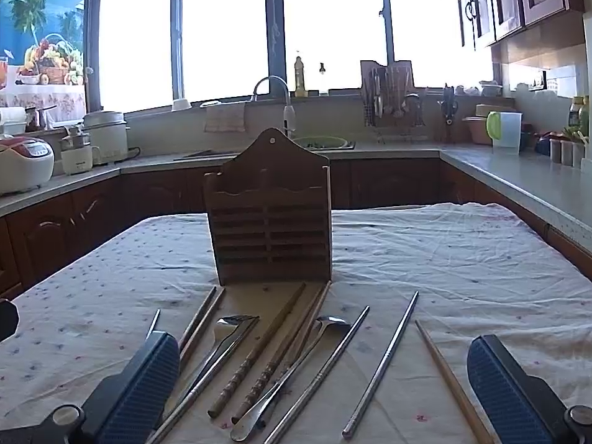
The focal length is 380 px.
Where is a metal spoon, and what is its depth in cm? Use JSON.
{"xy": [251, 421], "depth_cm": 23.5}
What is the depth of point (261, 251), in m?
0.454
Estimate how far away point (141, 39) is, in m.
2.128
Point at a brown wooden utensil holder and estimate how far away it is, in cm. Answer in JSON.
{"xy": [269, 197], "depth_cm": 43.4}
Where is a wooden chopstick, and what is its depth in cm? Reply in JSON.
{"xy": [486, 440], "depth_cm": 19.9}
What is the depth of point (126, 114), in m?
2.188
